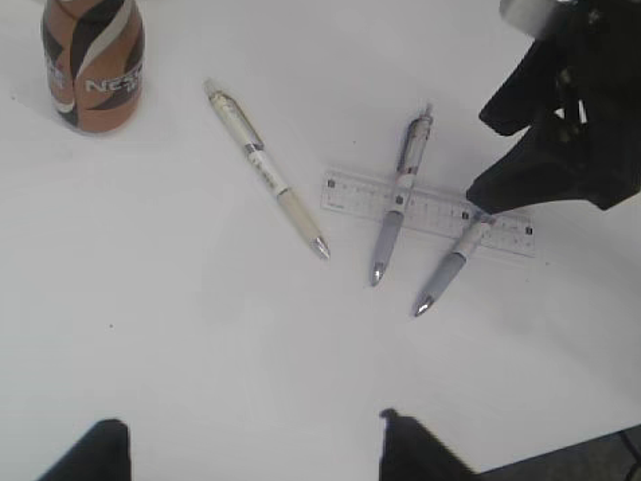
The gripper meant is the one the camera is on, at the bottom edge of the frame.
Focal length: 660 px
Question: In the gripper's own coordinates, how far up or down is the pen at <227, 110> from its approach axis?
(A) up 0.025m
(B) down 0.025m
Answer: A

